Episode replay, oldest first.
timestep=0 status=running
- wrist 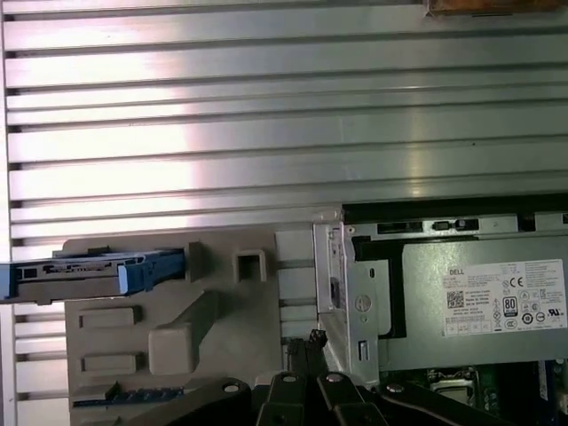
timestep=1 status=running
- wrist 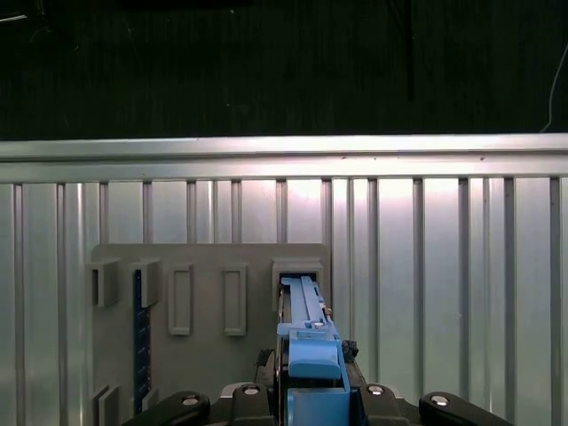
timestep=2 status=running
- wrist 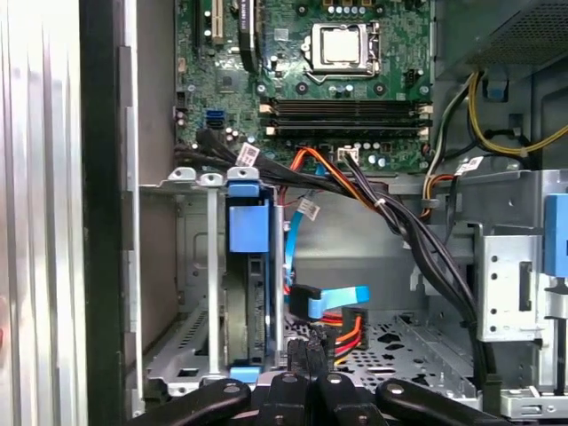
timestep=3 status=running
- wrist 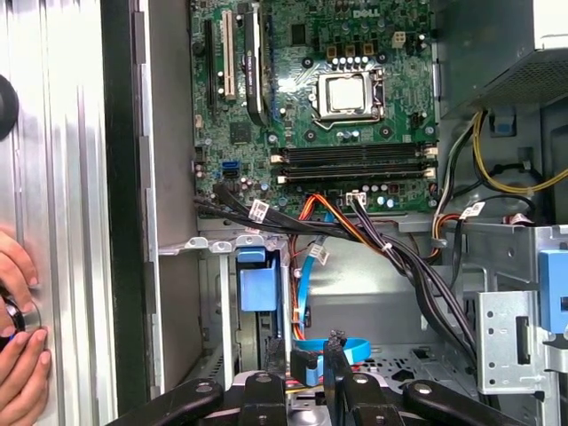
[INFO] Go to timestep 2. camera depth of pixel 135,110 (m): 0.18
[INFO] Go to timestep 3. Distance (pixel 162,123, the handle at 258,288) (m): 0.16
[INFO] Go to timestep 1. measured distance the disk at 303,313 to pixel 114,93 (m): 1.19
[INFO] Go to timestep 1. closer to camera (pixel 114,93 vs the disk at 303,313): disk at 303,313
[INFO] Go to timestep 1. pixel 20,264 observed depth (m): 0.31
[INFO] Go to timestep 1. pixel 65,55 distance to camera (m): 1.13
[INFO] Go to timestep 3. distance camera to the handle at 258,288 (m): 0.22
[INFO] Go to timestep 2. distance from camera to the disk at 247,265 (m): 0.20
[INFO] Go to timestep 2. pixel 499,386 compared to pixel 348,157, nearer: pixel 499,386
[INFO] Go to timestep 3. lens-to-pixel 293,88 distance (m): 0.36
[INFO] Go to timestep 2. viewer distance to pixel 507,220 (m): 0.23
